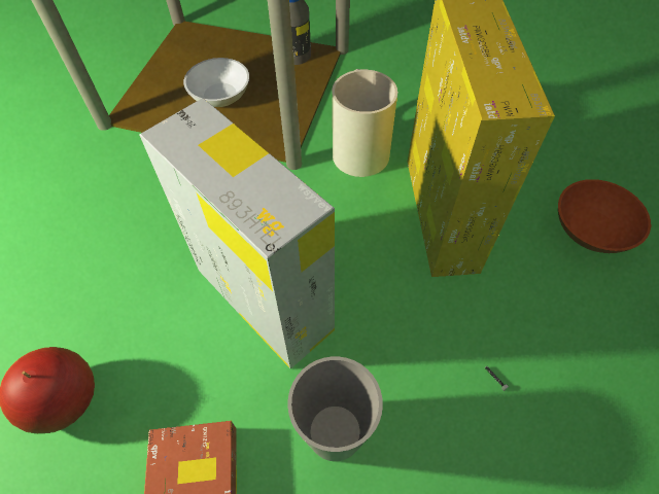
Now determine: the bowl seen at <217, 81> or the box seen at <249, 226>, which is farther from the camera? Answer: bowl
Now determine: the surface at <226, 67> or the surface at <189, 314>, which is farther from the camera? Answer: surface at <226, 67>
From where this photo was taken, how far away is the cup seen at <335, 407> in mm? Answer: 494
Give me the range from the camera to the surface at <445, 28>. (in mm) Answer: 455
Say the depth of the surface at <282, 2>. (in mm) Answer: 473
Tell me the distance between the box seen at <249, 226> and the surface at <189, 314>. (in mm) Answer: 237
